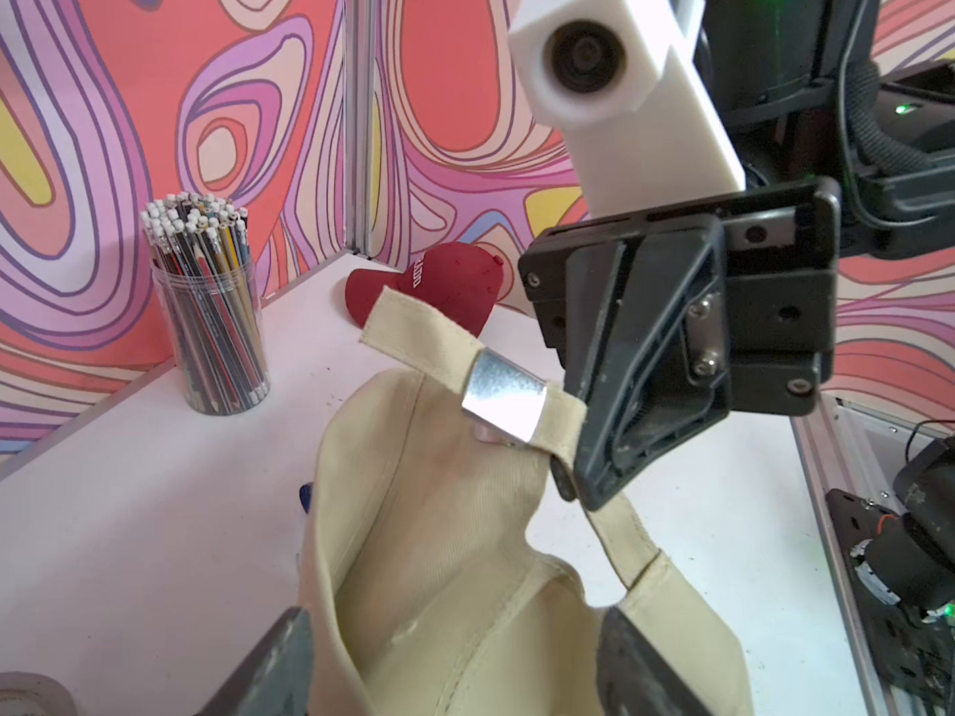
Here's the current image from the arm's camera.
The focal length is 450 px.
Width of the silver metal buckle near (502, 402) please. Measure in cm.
It's about 2.2 cm across.

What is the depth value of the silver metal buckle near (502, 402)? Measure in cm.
Looks like 12.0 cm.

